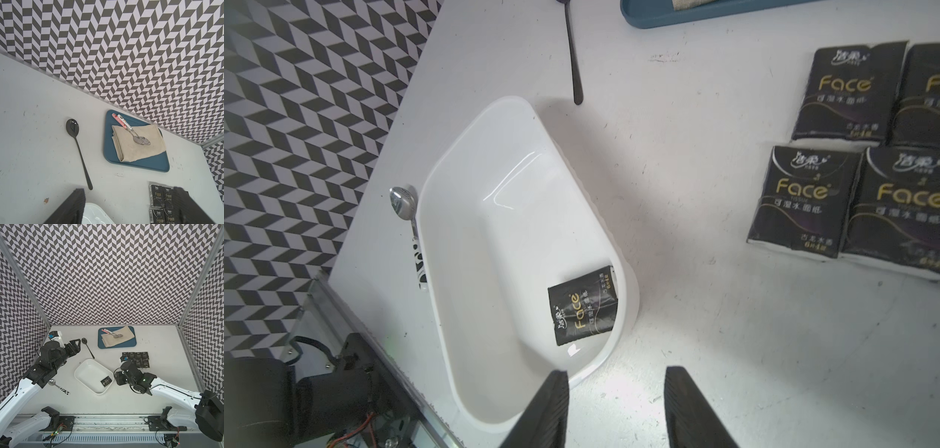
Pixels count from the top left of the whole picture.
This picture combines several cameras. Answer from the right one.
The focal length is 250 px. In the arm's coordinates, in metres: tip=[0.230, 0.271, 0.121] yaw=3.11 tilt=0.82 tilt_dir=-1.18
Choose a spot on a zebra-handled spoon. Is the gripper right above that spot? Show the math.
Zebra-handled spoon: pixel (403, 203)
Going straight down, the gripper lands at: (656, 342)
Error right in the picture ~ -0.351 m
Error up in the picture ~ 0.153 m
Picture right, in the arm's axes = (cos(yaw), sin(yaw)) = (cos(3.11), sin(3.11)) = (-1.000, 0.032)
Picture up, in the arm's axes = (-sin(yaw), cos(yaw)) = (-0.032, -1.000)
Move = error right * picture right + error up * picture up = -0.351 * (-1.000, 0.032) + 0.153 * (-0.032, -1.000) = (0.346, -0.164) m
Target = tip + move = (0.230, 0.271) + (0.346, -0.164) = (0.576, 0.107) m
Length of the move = sqrt(0.346**2 + (-0.164)**2) = 0.383 m
Lined up (within 0.02 m)? 0.383 >= 0.02, so no
